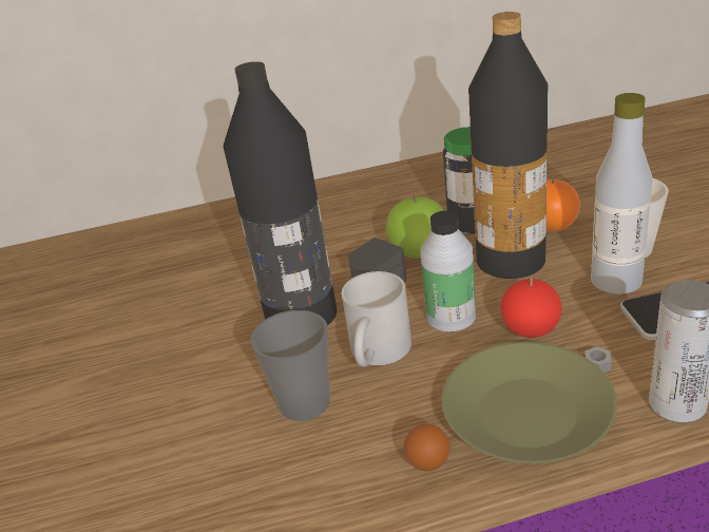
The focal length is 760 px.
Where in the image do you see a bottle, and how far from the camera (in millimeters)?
(447, 274), 828 millimeters

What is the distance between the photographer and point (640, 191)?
816 millimetres

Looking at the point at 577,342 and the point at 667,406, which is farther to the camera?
the point at 577,342

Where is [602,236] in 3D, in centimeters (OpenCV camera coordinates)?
(28.3, -3.3, 86.1)

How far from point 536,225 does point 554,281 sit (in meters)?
0.07

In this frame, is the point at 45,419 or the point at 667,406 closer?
the point at 667,406

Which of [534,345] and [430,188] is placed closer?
[534,345]

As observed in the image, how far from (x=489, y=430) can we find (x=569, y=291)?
9.76 inches

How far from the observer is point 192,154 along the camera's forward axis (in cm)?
123.1

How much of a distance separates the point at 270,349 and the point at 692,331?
404 mm

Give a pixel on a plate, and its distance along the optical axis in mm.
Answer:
(529, 402), 757 mm

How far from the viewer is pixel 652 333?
812 millimetres

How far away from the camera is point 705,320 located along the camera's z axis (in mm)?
641

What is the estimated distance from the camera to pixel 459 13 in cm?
121.0

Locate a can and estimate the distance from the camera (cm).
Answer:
(686, 349), 66.2 cm

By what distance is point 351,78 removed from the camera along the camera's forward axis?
1226 mm

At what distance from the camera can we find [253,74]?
2.483ft

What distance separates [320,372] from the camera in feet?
2.48

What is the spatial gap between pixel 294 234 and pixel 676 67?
2.920 ft

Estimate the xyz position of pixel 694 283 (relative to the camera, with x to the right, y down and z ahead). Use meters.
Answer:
(0.304, 0.016, 0.672)
